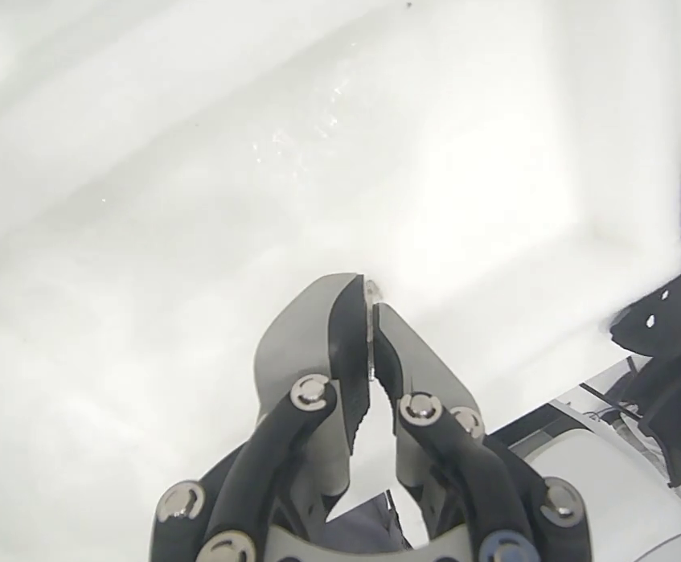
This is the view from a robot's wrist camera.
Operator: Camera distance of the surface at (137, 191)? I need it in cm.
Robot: 12.9
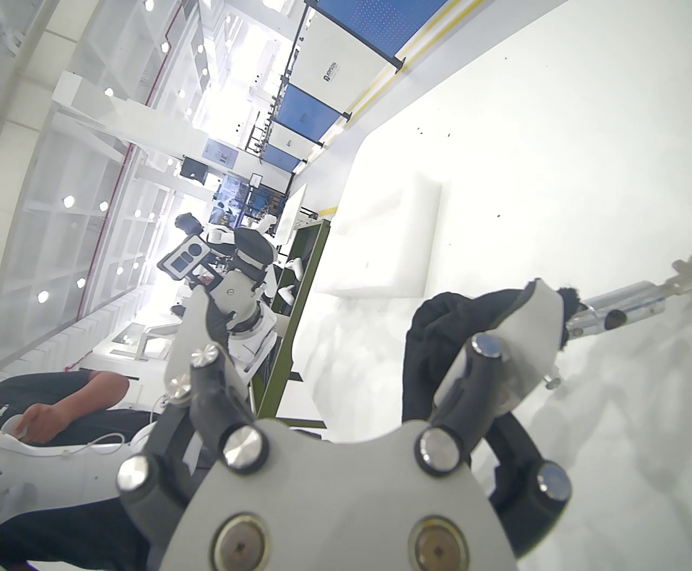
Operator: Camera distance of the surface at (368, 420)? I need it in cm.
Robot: 33.4
